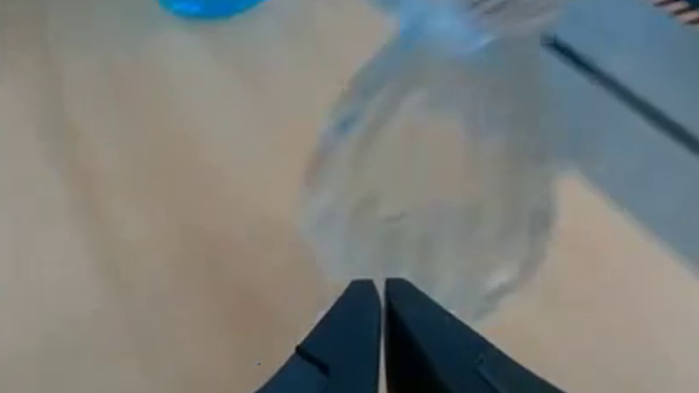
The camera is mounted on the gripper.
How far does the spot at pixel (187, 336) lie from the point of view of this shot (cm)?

15

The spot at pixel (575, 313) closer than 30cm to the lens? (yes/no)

Yes.

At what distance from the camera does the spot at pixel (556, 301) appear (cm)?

17

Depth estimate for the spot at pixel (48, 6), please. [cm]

23

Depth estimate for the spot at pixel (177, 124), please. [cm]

20

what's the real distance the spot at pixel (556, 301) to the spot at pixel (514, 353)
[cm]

2

